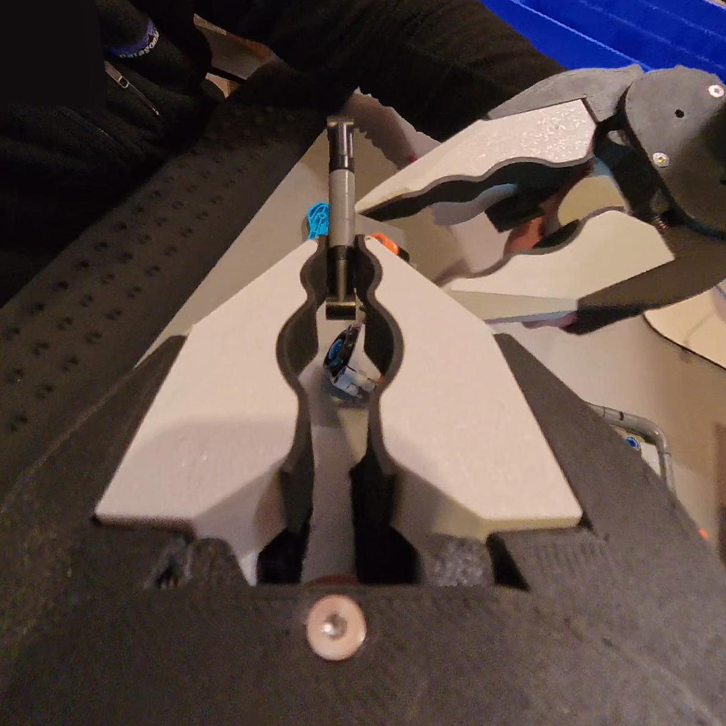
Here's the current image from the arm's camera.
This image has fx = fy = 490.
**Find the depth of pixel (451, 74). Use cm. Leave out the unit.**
35.9

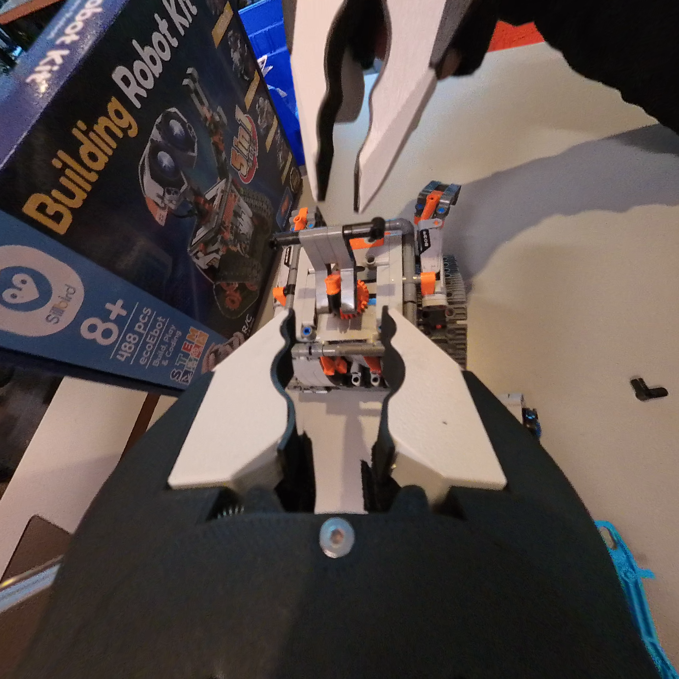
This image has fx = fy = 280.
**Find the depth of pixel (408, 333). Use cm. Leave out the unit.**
11.1

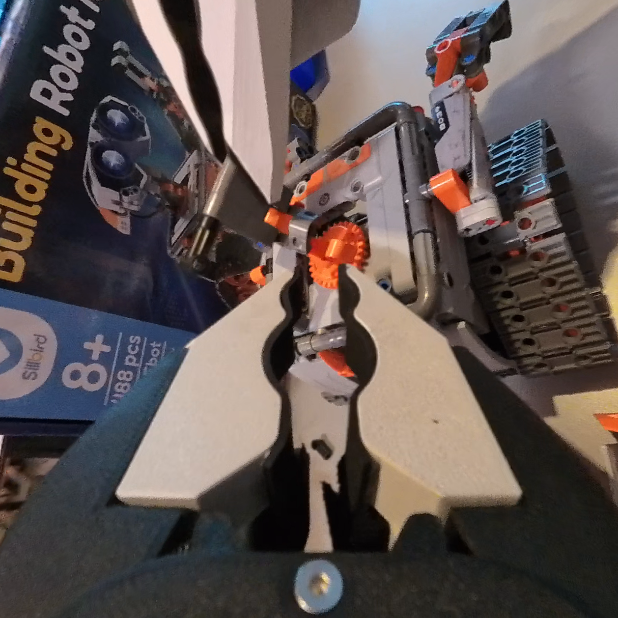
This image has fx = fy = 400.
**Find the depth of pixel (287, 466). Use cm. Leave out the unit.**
29.7

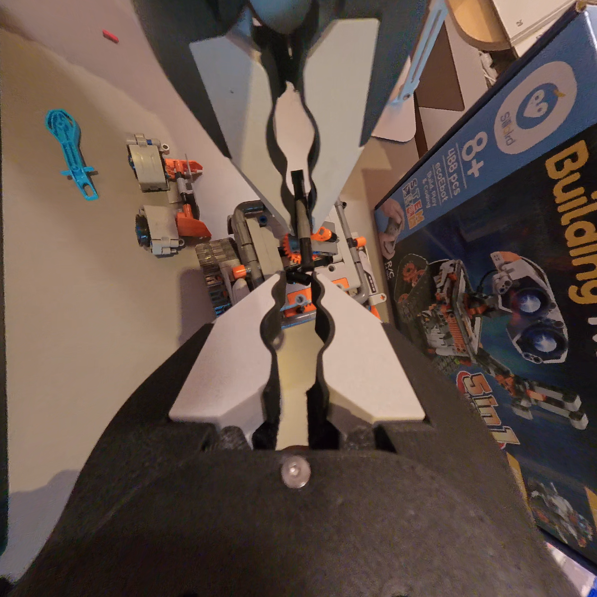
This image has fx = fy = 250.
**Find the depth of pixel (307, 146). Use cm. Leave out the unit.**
33.5

